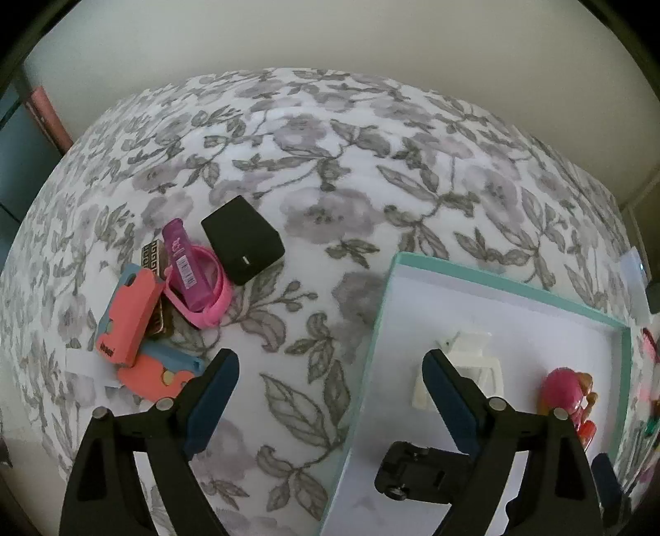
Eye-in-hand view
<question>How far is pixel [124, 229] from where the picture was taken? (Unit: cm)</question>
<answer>roughly 20.0 cm</answer>
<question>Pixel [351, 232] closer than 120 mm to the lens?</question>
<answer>no</answer>
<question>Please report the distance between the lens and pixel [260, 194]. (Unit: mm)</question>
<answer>roughly 204 mm</answer>
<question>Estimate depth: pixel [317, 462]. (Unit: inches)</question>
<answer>roughly 5.1 in</answer>
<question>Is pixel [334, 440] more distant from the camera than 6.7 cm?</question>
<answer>yes</answer>
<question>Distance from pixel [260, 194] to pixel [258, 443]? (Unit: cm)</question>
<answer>roughly 19.3 cm</answer>
